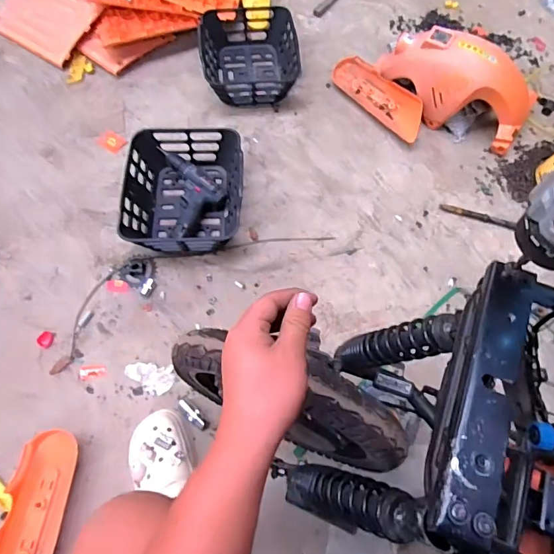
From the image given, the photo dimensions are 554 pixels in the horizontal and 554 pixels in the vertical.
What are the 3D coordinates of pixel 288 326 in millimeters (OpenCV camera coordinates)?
(10, 41, 365)

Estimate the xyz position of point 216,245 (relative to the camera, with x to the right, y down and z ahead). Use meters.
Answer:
(-0.138, -0.073, 0.998)

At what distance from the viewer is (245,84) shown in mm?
1337

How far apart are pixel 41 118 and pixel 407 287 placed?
113.3 centimetres

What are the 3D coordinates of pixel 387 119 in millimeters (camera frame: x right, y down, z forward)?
(327, -464, 1266)

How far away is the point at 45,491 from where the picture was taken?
802 mm

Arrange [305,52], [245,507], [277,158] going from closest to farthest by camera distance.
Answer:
1. [245,507]
2. [277,158]
3. [305,52]

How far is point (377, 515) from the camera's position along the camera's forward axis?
40.2 centimetres

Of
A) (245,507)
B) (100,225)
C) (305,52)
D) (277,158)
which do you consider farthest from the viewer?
(305,52)

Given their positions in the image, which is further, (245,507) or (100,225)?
(100,225)

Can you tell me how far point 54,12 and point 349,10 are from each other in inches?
39.25

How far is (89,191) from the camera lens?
1151 millimetres

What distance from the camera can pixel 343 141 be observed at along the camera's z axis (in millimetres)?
1241

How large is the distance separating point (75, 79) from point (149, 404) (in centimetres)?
103.7

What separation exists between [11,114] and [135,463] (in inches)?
42.38

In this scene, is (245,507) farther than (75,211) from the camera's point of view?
No

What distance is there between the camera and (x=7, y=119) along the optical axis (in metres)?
1.259

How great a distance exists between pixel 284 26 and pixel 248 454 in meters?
1.358

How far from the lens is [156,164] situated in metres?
1.127

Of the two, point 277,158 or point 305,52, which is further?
point 305,52

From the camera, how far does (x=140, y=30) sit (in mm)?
1349

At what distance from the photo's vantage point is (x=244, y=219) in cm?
110.7

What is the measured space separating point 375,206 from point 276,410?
2.970 ft
